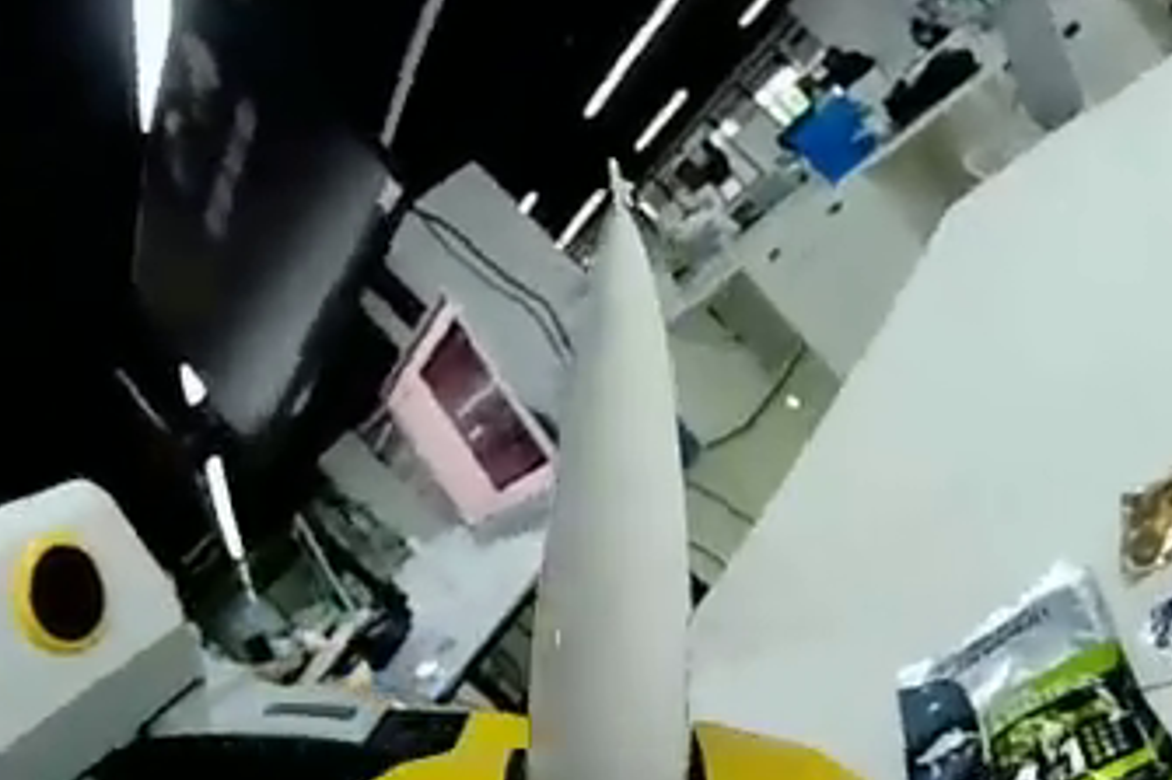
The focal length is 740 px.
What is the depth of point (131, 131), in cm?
218.8
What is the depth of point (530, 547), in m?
0.737
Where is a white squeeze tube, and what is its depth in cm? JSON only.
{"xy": [610, 743], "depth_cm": 8.5}
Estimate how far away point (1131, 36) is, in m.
1.523
